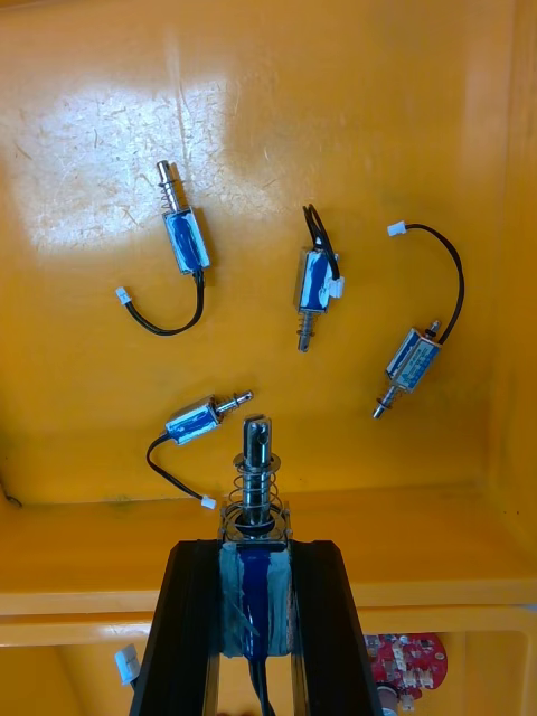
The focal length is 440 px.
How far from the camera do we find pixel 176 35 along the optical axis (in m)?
0.20

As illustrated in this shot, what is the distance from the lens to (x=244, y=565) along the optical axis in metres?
0.09

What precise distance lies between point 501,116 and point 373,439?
17.4 centimetres

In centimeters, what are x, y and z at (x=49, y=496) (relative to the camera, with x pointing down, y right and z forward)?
(9.7, -13.6, 28.5)

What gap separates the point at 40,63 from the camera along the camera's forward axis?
0.20 metres

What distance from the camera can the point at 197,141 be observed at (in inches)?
8.21

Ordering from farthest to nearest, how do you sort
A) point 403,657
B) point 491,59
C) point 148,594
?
1. point 403,657
2. point 148,594
3. point 491,59

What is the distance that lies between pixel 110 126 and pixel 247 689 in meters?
0.39

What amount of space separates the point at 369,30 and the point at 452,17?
1.37 inches

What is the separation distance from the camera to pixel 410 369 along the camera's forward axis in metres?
0.22

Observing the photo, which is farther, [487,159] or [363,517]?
[363,517]

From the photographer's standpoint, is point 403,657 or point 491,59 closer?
point 491,59

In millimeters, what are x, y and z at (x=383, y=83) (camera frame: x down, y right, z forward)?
(-118, 56, 195)

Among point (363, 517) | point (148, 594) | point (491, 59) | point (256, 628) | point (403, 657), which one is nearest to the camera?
point (256, 628)

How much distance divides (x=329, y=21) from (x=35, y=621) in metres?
0.33

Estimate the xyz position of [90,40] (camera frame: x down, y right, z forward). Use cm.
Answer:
(-14.0, -7.6, 19.8)

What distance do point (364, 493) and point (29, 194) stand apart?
0.25 meters

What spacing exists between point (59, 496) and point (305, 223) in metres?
0.23

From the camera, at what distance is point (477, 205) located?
20.9 centimetres

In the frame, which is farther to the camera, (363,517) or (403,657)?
(403,657)

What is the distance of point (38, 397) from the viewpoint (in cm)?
26.1

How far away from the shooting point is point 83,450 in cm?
27.1

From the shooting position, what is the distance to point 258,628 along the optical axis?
0.297ft
